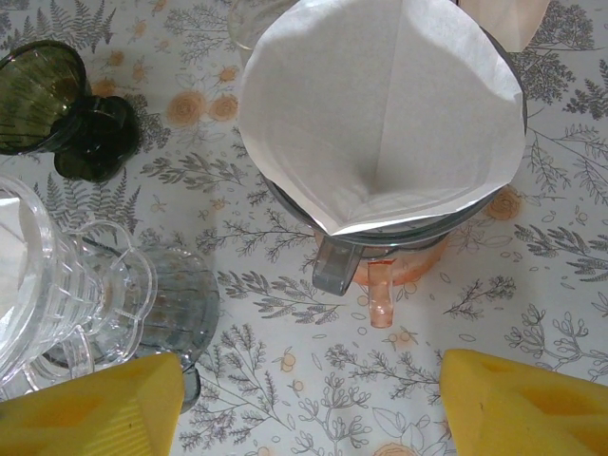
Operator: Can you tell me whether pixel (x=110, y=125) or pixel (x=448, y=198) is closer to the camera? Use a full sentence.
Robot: Between pixel (x=110, y=125) and pixel (x=448, y=198), the one closer to the camera is pixel (x=448, y=198).
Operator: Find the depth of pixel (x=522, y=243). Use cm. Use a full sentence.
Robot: The distance from the camera to pixel (x=522, y=243) comes out to 27.6 cm.
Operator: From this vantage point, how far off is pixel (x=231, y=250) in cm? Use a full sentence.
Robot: Looking through the camera, pixel (x=231, y=250) is about 32.1 cm away.
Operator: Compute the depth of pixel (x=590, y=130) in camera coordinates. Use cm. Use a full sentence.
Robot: The scene depth at pixel (x=590, y=130) is 28.7 cm.
